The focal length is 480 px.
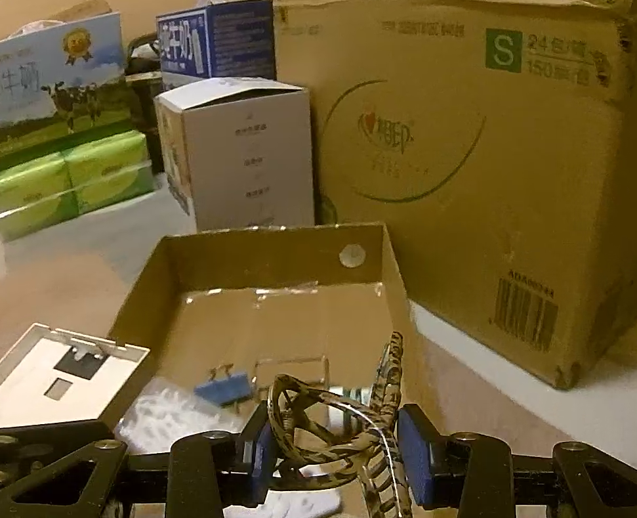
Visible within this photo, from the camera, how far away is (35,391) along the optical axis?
0.18 meters

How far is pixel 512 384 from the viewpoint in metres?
0.35

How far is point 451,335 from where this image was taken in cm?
40.4

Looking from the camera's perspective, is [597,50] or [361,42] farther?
[361,42]

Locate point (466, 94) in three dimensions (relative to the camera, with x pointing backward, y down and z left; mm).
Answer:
(-321, -117, -103)

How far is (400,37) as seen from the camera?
35.4cm

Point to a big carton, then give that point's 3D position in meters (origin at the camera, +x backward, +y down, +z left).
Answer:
[479, 158], at (-0.332, -0.073, -0.113)

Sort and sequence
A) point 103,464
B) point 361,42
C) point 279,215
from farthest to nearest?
1. point 279,215
2. point 361,42
3. point 103,464

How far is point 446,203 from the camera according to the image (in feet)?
1.23

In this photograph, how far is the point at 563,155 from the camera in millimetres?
275

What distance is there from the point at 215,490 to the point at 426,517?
20.3 centimetres

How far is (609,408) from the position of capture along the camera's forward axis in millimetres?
309

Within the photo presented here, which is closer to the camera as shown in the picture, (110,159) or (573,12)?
(573,12)

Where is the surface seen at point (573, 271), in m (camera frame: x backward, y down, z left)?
(-0.295, 0.006, -0.168)

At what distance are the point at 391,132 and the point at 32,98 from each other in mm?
559

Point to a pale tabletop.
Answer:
[571, 414]

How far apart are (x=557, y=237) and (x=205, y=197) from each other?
31.7 centimetres

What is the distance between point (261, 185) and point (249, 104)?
0.08 metres

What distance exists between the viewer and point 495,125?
1.020 feet
